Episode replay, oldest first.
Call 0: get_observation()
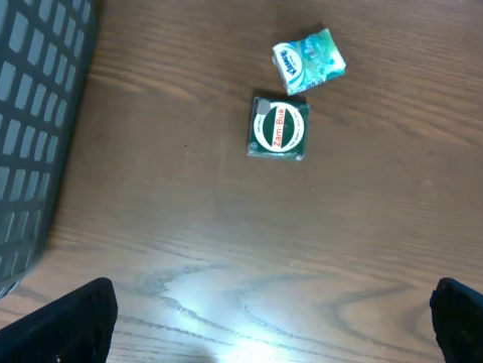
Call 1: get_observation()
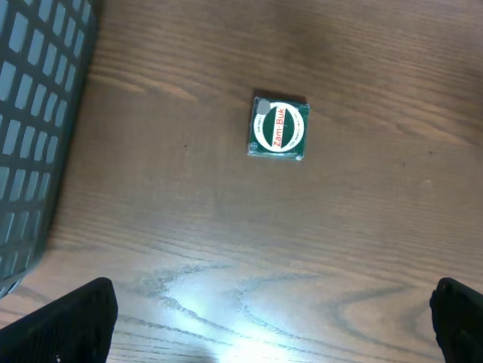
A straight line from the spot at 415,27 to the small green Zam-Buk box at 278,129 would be 22.9 centimetres long.
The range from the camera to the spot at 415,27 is 39.4 centimetres.
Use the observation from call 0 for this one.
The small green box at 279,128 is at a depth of 36.0 centimetres.
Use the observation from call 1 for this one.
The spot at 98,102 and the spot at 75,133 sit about 4.3 centimetres from each other.
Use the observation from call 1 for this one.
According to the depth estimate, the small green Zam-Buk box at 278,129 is 36.0 centimetres from the camera.
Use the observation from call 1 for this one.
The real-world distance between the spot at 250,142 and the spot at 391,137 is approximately 17.5 centimetres.
